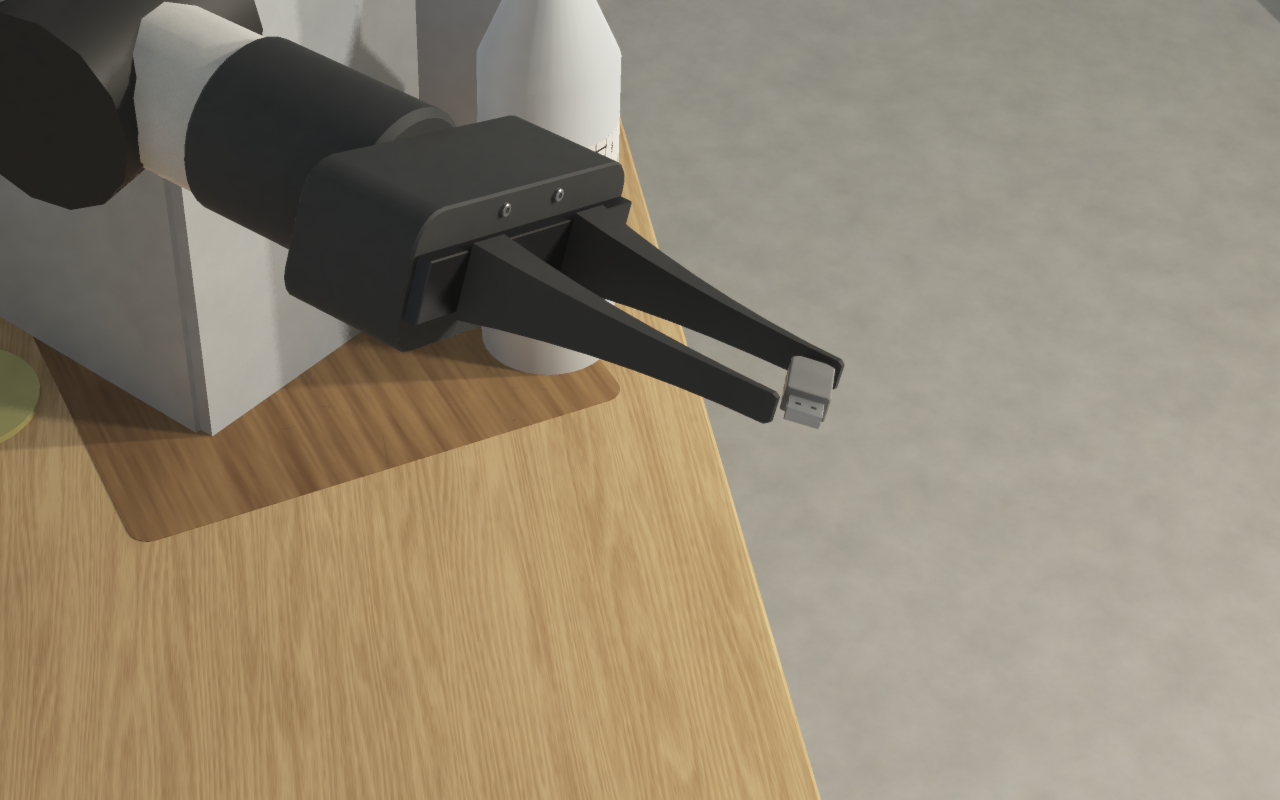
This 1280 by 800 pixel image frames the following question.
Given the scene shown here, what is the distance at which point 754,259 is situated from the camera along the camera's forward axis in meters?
2.848

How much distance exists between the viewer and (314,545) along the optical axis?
3.827 feet

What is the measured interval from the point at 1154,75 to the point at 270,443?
224.5 cm

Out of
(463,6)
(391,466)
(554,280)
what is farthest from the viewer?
(463,6)

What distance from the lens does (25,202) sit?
1.217 meters

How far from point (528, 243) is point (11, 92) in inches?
8.33

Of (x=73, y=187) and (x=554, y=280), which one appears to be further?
(x=73, y=187)

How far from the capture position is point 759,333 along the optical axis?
2.573ft

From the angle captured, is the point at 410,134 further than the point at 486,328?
No

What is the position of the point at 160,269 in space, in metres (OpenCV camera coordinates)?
(-0.248, -0.067, 1.167)

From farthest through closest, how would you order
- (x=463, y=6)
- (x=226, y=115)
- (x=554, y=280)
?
1. (x=463, y=6)
2. (x=226, y=115)
3. (x=554, y=280)

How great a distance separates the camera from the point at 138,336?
3.988ft

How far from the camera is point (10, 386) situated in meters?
1.249

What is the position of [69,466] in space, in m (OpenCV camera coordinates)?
(-0.305, 0.036, 1.207)

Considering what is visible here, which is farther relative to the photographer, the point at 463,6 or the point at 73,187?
the point at 463,6

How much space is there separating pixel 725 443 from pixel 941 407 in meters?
0.265

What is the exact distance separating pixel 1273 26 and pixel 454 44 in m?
2.215

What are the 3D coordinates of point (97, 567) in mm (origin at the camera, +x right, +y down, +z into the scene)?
(-276, 85, 1150)

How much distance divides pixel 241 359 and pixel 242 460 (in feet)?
0.180

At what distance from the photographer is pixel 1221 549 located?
97.22 inches

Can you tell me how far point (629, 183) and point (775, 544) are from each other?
108.3 cm

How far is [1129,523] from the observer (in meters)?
2.497

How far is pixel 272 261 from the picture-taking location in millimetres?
1206
